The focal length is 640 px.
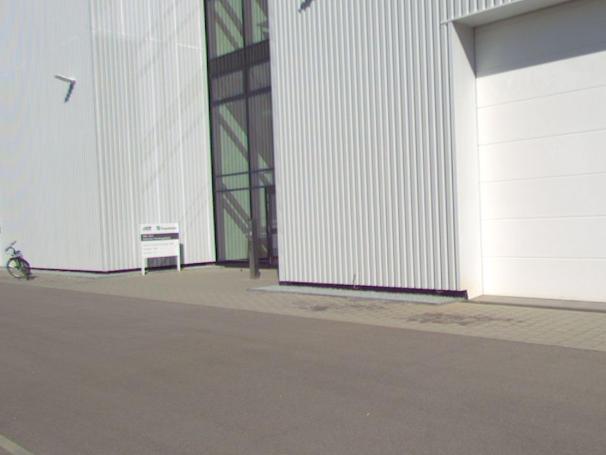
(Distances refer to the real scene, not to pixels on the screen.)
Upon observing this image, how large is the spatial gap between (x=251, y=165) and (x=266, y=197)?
4.01m

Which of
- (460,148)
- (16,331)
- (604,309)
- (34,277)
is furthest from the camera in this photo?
(34,277)

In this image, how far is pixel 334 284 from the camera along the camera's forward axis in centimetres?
1225

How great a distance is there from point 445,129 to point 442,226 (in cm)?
152

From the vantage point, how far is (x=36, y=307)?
13866 mm

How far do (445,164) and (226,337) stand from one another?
4352 mm

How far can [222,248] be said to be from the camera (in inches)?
890

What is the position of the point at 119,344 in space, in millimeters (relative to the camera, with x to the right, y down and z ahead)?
(-2418, 1526, 8922)

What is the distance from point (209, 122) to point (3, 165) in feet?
30.5

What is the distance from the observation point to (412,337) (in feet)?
25.0

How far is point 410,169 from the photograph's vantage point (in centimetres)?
1075

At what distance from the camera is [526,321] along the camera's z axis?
26.3ft

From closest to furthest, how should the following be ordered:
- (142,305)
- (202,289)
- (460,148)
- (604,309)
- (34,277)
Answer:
(604,309)
(460,148)
(142,305)
(202,289)
(34,277)

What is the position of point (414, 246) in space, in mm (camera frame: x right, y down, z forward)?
(1911, 311, 10702)

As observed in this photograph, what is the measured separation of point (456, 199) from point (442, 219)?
0.44 metres

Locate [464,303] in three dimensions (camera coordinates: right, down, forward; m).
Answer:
(2.59, 1.18, 9.96)

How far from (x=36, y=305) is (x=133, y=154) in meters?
7.54

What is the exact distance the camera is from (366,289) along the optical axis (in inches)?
463

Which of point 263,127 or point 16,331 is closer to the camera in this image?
point 16,331

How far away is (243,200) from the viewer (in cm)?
2334

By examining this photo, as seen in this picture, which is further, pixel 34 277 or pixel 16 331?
pixel 34 277

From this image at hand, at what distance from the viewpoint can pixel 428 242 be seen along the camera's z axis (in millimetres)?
10480

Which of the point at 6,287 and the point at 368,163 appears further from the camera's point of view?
the point at 6,287
